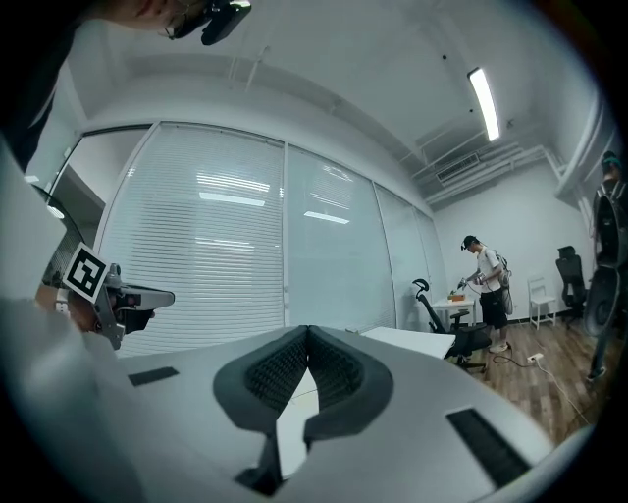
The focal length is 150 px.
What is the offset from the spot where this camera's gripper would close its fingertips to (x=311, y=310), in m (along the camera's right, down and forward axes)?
(-0.012, 0.315, 0.754)

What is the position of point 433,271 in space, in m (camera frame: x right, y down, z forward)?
(1.908, 0.344, 2.005)

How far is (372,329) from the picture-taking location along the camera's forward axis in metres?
1.075

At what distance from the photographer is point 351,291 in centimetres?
105.2

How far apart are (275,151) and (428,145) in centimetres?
257.9

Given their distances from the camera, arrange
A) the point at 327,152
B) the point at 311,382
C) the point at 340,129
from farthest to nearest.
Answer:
the point at 340,129 → the point at 327,152 → the point at 311,382

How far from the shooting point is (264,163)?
943 mm

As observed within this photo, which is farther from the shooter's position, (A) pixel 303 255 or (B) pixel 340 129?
(B) pixel 340 129

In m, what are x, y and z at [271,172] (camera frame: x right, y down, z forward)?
(-0.305, -0.549, 0.954)

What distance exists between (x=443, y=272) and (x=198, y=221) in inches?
139.43

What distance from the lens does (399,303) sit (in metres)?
1.340

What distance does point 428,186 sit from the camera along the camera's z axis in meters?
2.552

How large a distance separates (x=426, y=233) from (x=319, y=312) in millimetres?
2361

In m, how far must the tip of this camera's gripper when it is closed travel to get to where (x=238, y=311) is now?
0.731

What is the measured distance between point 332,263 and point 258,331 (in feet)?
2.049

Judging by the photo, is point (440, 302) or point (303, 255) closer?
point (303, 255)

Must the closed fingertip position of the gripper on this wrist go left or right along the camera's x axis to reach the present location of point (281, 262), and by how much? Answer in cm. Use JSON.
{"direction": "left", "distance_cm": 18.7}

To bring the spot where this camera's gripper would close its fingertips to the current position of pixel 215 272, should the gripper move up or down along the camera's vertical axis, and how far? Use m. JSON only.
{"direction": "down", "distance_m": 0.059}

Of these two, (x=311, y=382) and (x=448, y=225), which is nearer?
(x=311, y=382)

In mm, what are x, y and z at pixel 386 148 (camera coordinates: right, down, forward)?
(1232, -1750, 2121)

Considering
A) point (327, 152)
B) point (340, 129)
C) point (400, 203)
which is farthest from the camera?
point (400, 203)

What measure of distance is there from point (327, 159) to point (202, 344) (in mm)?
1636

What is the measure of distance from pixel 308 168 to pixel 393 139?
75.62 inches

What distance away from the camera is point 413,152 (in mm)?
2011

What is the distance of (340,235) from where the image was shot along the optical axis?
112.4 cm

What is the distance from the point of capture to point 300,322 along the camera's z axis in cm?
81.0

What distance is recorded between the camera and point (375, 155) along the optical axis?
183.7 cm
